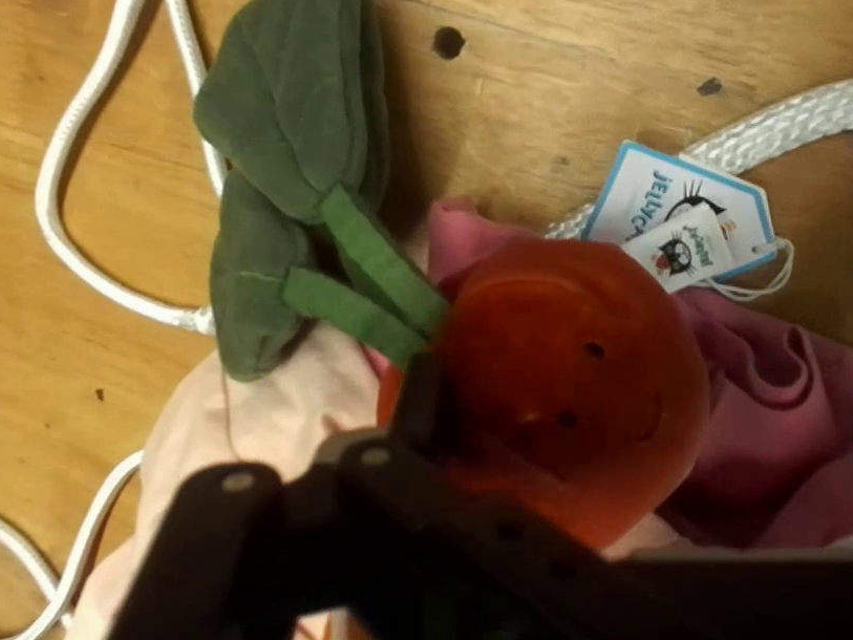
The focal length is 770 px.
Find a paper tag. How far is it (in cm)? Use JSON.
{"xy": [681, 251], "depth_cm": 20.2}
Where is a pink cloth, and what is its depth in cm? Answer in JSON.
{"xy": [784, 489], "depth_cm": 19.7}
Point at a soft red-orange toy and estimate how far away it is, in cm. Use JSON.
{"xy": [564, 347], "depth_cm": 15.9}
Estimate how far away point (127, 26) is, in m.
0.247
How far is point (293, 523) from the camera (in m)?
0.109
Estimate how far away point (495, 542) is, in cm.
8.9
